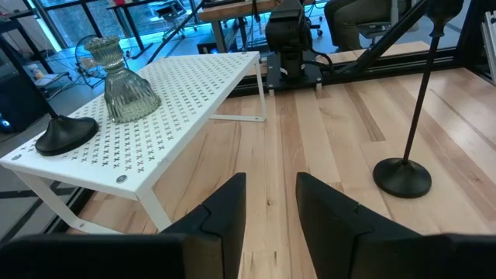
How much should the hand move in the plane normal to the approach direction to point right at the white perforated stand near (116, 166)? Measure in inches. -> It's 5.5 inches to the left and 1.9 inches down in the gripper's frame.
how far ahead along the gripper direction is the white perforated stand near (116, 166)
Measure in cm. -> It's 12.2 centimeters.
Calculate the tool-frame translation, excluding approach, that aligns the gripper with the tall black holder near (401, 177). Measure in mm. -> The sideways and vertical offset from the gripper's axis to the tall black holder near (401, 177) is 182 millimeters to the right and 95 millimeters down.
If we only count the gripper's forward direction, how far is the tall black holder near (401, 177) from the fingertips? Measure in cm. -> 18.6 centimeters.
